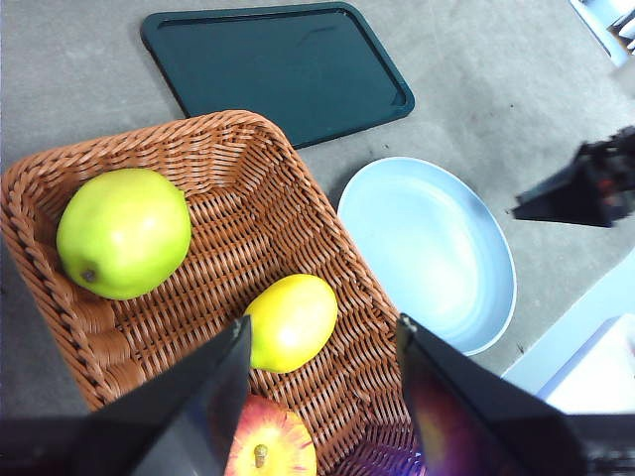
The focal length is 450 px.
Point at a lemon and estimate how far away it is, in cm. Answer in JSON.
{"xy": [290, 322], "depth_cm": 28.4}
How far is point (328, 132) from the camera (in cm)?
45.0
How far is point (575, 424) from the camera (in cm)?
5.6
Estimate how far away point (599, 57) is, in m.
0.824
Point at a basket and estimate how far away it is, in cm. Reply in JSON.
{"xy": [328, 239], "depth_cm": 33.9}
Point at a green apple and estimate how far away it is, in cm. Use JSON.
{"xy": [123, 232], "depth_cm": 25.0}
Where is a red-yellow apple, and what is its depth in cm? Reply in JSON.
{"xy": [271, 446], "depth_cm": 23.9}
